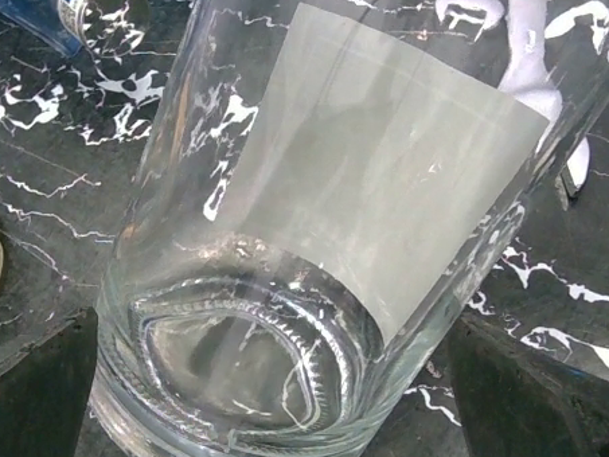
[request] Seen from the camera, which is farther off, pixel (473, 312) or pixel (51, 394)?
[reply] Pixel (473, 312).
[request] pixel (45, 301) or pixel (16, 170) nearer to camera
[reply] Pixel (45, 301).
[request] So how far away from us is pixel (598, 356) in this picture?
[reply] About 200 mm.
[request] Work out which of pixel (81, 358) and pixel (70, 214) is closer to the camera.
[reply] Pixel (81, 358).
[request] Judging from the image, how far is pixel (81, 358) from pixel (598, 356)?
[reply] About 167 mm.
